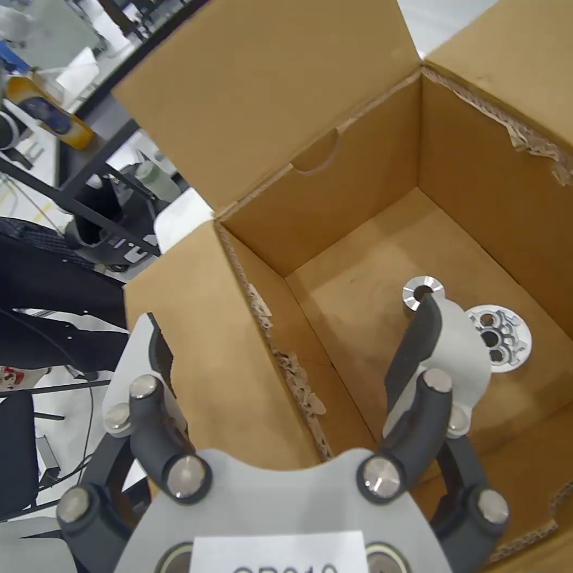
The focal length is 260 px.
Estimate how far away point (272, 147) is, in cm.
23.0
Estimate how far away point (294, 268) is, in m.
0.374
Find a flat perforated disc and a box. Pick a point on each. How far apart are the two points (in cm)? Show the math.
Flat perforated disc: pixel (501, 336), depth ≈ 21.4 cm
Box: pixel (348, 305), depth ≈ 33.4 cm
Offset in the image plane ≈ 10.9 cm
Depth offset = 33.4 − 21.4 = 12.0 cm
Total distance = √(offset in the image plane² + depth offset²) = √(10.9² + 12.0²) = 16.2 cm
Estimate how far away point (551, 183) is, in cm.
16.7
